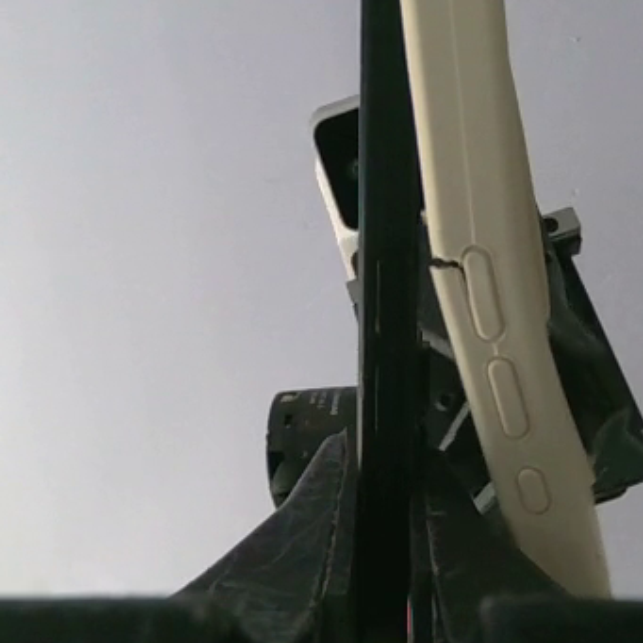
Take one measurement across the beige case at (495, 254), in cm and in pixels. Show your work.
Physical span: about 1.3 cm
Edges: (437, 265), (541, 247)
Apparent span = sqrt((541 - 437)^2 + (265 - 247)^2) = 106 px
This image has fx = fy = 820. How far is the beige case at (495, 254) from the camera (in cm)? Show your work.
Distance = focal length * physical span / apparent span = 820 * 1.3 / 106 = 10.1 cm
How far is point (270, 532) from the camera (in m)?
0.098
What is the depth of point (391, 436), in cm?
10.7
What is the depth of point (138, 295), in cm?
70.7
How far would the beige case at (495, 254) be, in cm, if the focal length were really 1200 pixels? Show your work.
Distance = focal length * physical span / apparent span = 1200 * 1.3 / 106 = 14.7 cm
